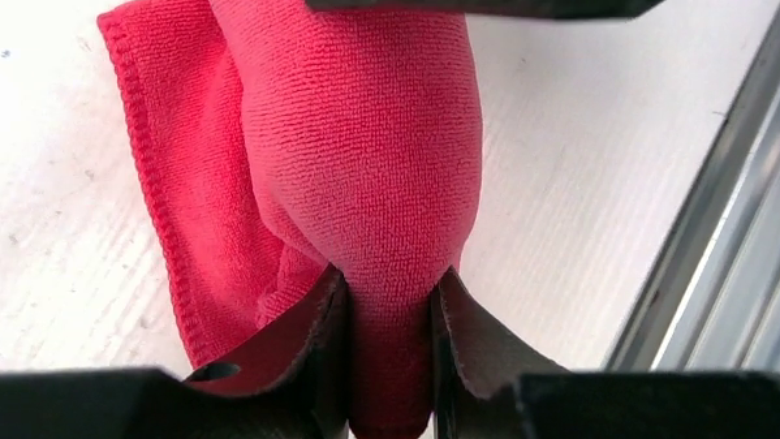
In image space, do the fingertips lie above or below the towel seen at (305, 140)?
below

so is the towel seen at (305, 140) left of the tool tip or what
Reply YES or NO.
YES

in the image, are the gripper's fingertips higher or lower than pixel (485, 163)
lower

